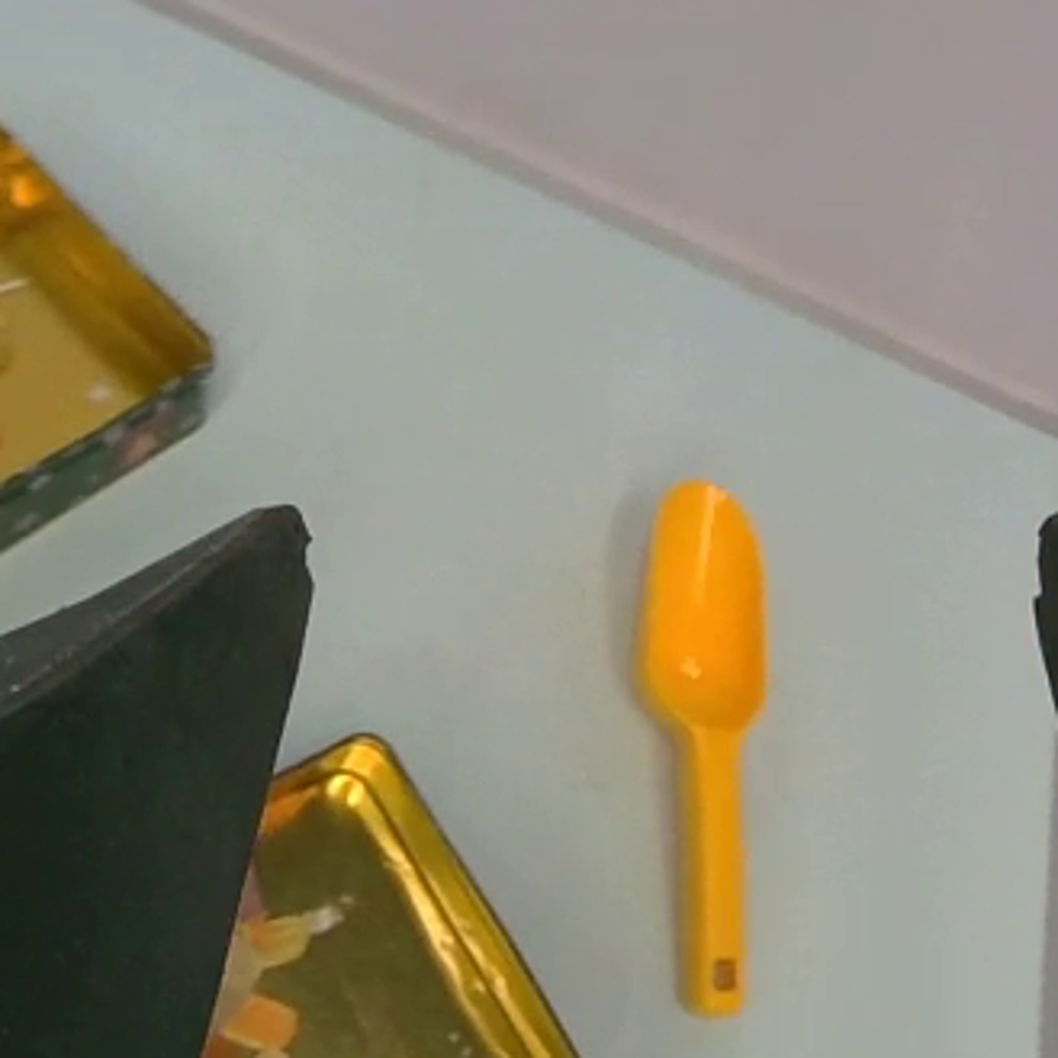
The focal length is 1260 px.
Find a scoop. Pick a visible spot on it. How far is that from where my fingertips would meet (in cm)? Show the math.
Where the fingertips would meet: pixel (666, 532), depth: about 14.9 cm
Scoop: pixel (702, 615), depth: about 57.0 cm
Forward = object depth - fingertip depth = 57.0 - 14.9 = 42.1 cm
Right of the fingertips: about 1.3 cm
Down from the fingertips: about 8.5 cm
Total distance = sqrt(forward^2 + right^2 + down^2) = sqrt(42.1^2 + 1.3^2 + 8.5^2) = 43.0 cm
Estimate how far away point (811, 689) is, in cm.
62.6
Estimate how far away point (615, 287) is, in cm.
72.3
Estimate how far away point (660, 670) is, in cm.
56.3
